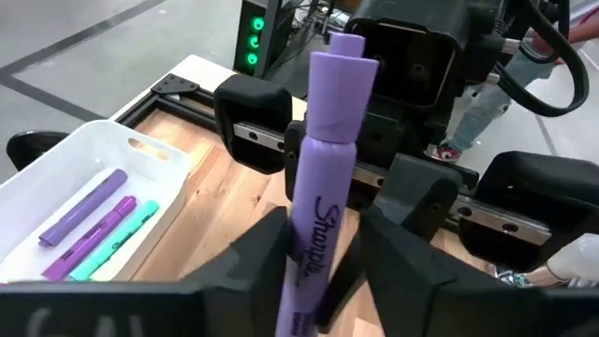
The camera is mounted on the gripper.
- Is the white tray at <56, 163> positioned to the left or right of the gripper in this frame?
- Left.
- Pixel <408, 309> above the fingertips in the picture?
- No.
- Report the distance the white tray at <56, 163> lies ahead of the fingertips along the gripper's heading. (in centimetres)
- 21.9 centimetres.
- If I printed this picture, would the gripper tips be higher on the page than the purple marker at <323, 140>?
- No.
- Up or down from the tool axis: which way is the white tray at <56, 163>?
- Down.
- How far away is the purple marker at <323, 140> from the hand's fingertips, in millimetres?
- 37 millimetres.
